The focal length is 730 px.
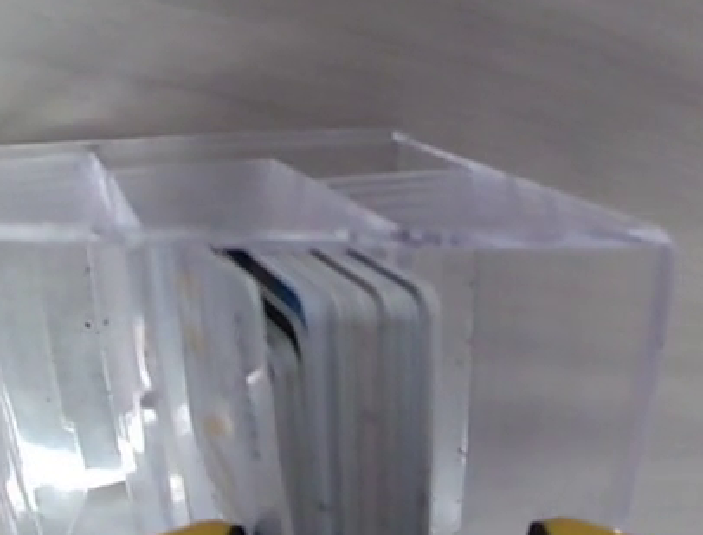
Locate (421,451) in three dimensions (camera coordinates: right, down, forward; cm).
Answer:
(0.7, 1.9, 7.5)

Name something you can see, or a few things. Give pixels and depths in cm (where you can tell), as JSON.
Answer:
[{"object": "credit cards", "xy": [354, 404], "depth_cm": 7.1}, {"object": "clear plastic box", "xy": [61, 355]}]

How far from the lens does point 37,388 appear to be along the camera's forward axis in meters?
0.14

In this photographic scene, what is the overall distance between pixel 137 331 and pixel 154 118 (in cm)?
3.9

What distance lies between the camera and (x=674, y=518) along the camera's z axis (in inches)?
6.97

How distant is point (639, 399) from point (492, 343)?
4.3 cm

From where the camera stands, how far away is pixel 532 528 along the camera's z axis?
3.59 inches

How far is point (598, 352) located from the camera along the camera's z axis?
156 millimetres

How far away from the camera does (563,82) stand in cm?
13.5

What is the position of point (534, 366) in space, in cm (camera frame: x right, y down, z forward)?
(3.9, 2.2, 15.4)

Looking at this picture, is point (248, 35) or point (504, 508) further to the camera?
point (504, 508)

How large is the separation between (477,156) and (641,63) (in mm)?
40

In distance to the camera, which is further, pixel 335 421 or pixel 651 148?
pixel 651 148

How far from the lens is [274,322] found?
0.228 ft

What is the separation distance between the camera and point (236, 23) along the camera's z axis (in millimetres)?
125

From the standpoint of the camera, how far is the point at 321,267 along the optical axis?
0.239 feet

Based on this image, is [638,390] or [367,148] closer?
[367,148]

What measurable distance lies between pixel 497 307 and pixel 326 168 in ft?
0.15
